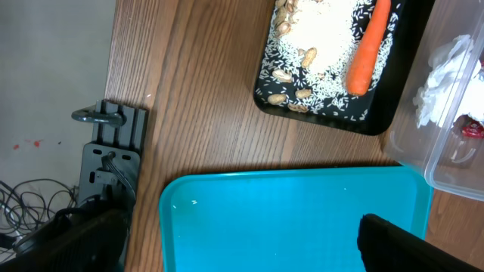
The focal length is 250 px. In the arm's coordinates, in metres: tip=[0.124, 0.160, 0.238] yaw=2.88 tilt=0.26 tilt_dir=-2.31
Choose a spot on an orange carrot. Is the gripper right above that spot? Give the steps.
Orange carrot: at (360, 72)
Where the gripper would land: (220, 120)
Offset right in the picture ≈ 0.175 m
Offset up in the picture ≈ 0.065 m
Picture right, in the arm's axes = (cos(yaw), sin(yaw)) = (cos(2.88), sin(2.88)) = (-0.966, 0.259)
Picture up, in the arm's axes = (-sin(yaw), cos(yaw)) = (-0.259, -0.966)
Move = offset right · picture right + offset up · picture up = 0.175 · (-0.966, 0.259) + 0.065 · (-0.259, -0.966) = (-0.186, -0.017) m
Goal = tip + move = (0.124, 0.160) + (-0.186, -0.017) = (-0.062, 0.143) m
Length of the move = √((-0.186)² + (-0.017)²) = 0.187 m
Lined up (within 0.02 m)? 0.187 ≥ 0.02, so no
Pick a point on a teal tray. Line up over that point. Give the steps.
Teal tray: at (265, 221)
Where the gripper would land: (220, 120)
Offset right in the picture ≈ 0.065 m
Offset up in the picture ≈ -0.158 m
Picture right, in the arm's axes = (cos(yaw), sin(yaw)) = (cos(2.88), sin(2.88)) = (-0.966, 0.259)
Picture up, in the arm's axes = (-sin(yaw), cos(yaw)) = (-0.259, -0.966)
Move = offset right · picture right + offset up · picture up = 0.065 · (-0.966, 0.259) + (-0.158) · (-0.259, -0.966) = (-0.022, 0.169) m
Goal = tip + move = (0.124, 0.160) + (-0.022, 0.169) = (0.102, 0.329) m
Length of the move = √((-0.022)² + 0.169²) = 0.170 m
Already lined up (within 0.02 m)? 0.170 ≥ 0.02, so no
